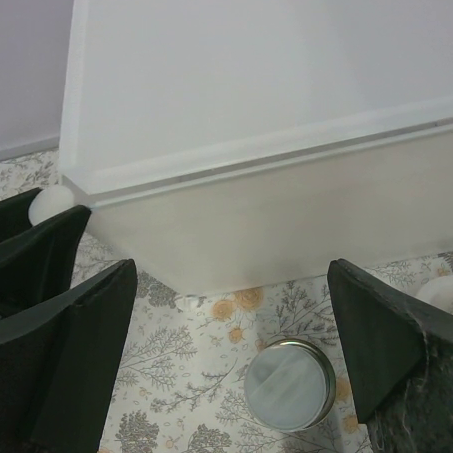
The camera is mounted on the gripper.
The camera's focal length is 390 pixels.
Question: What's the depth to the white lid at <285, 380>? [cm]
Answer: The white lid at <285, 380> is at a depth of 32.8 cm.

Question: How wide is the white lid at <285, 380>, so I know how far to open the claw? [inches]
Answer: The width across the white lid at <285, 380> works out to 2.7 in.

